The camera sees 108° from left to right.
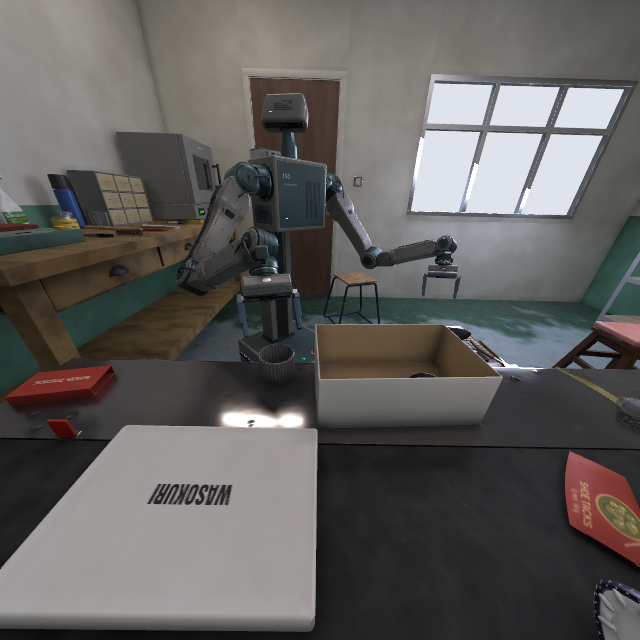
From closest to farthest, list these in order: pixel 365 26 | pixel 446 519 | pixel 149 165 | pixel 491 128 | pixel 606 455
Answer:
pixel 446 519 → pixel 606 455 → pixel 149 165 → pixel 365 26 → pixel 491 128

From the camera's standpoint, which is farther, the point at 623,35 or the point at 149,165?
the point at 623,35

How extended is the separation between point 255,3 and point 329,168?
123.9 centimetres

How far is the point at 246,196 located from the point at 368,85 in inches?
82.70

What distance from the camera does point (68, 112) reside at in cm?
134.7

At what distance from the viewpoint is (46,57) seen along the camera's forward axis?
4.047 feet

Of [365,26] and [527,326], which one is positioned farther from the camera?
[527,326]

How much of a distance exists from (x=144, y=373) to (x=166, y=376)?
5.8 centimetres

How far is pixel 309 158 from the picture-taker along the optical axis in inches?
89.24

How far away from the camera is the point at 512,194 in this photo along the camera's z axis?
2439 mm

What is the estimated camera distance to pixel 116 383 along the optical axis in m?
0.516

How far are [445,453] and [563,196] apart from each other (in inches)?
137.16

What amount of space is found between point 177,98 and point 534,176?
3469mm

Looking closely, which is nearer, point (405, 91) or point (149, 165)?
point (149, 165)

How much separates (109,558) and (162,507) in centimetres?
5.3

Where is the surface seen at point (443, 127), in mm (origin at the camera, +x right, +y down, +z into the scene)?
(1143, -1781, 2144)

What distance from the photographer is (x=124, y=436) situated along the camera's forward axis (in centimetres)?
36.4

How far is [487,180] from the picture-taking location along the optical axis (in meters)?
2.382

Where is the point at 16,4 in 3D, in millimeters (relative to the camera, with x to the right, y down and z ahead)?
(-1453, -1510, 1109)

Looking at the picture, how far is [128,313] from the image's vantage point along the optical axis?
1.801 metres

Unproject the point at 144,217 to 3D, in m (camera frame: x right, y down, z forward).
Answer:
(-1.306, -0.763, 1.724)

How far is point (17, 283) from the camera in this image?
624 mm

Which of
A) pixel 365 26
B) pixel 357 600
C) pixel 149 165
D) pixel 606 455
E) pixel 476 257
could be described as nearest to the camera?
pixel 357 600
